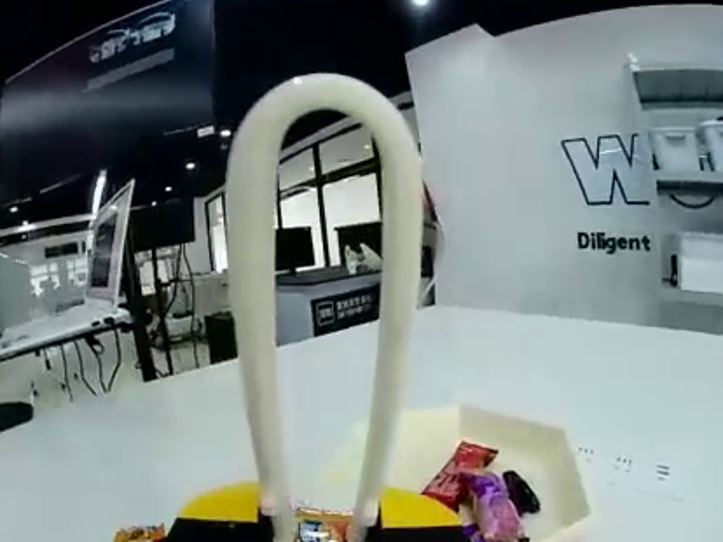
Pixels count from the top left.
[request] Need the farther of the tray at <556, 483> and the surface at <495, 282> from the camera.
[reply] The surface at <495, 282> sits farther back.
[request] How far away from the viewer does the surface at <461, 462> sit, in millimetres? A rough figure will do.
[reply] Close to 253mm.
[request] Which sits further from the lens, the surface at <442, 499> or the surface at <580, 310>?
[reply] The surface at <580, 310>, it's more distant.
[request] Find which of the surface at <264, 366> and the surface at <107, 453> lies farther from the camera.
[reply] I'd go with the surface at <107, 453>.
